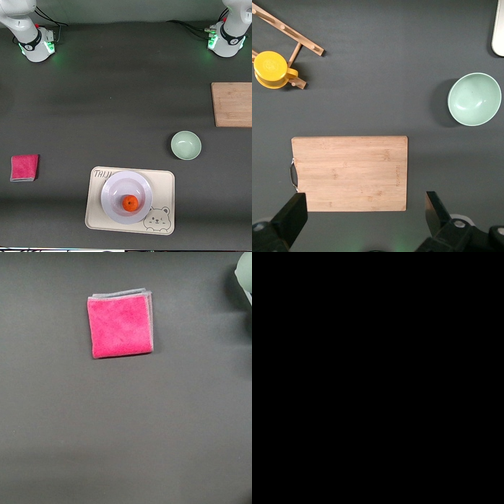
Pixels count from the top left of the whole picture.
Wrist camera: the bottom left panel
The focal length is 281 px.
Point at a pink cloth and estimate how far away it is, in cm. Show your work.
Location: (121, 323)
Opposite edges: (118, 291), (125, 355)
Apparent size = √((125 - 118)² + (355 - 291)²) = 64 px
True size ≈ 12.4 cm
Distance = focal length · true size / apparent size = 281 · 12.4 / 64 = 54.4 cm
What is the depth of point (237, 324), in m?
0.539
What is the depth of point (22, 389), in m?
0.604
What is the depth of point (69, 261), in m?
0.545
